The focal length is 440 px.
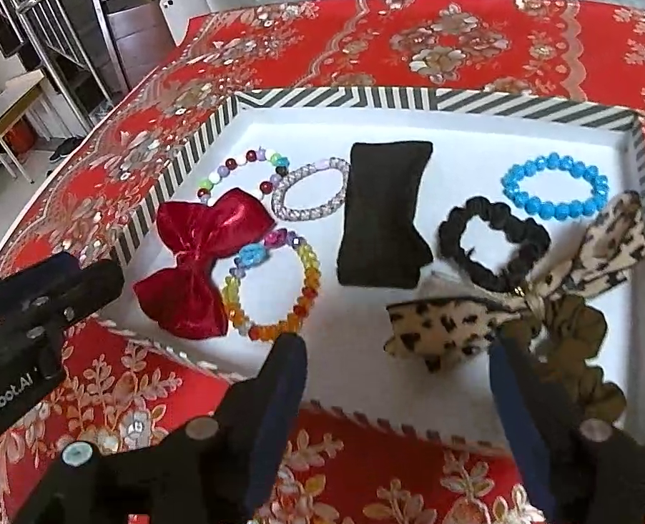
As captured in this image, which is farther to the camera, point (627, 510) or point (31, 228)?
point (31, 228)

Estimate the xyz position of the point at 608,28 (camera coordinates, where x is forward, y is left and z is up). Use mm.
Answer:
(349, -301, 254)

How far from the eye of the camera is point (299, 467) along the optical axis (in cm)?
20.1

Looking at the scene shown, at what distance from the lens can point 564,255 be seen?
0.218 m

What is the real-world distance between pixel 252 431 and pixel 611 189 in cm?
26.1

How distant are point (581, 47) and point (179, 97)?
45.5 centimetres

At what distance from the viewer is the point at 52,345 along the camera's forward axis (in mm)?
124

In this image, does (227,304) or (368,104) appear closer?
(227,304)

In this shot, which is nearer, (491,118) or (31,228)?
(491,118)

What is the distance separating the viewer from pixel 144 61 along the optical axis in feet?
3.505

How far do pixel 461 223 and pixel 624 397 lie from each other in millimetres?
137

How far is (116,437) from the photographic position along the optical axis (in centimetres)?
24.0

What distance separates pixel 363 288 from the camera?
24.9 centimetres

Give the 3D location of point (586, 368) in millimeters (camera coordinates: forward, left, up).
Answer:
(166, -115, -50)

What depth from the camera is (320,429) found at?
211 mm

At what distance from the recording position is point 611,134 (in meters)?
0.245

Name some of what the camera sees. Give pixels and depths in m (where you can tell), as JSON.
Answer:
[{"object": "black cushion", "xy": [385, 214], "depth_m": 0.241}, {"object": "leopard bow", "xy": [464, 322], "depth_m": 0.191}, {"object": "black scrunchie", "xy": [492, 244], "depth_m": 0.241}, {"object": "rainbow bracelet", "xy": [269, 287]}, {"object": "red bow", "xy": [191, 265], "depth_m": 0.276}, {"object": "blue bracelet", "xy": [554, 186]}]

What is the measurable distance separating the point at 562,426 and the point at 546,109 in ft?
0.822
